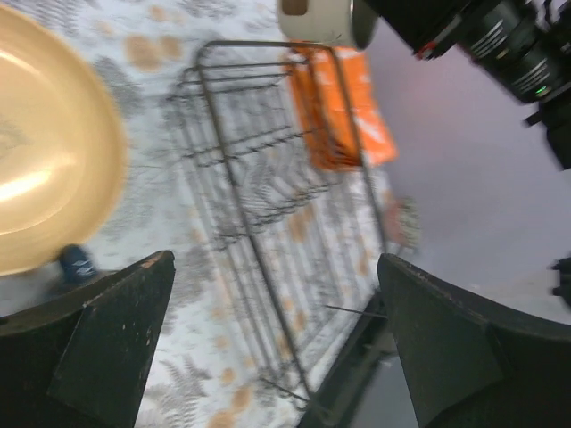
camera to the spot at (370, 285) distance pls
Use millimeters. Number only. 726
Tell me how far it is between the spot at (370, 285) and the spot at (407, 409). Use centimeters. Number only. 34.1
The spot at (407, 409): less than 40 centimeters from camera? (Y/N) N
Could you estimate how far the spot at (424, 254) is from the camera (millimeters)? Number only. 940
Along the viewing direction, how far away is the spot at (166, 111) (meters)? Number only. 0.387
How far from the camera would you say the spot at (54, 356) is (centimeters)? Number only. 7.1
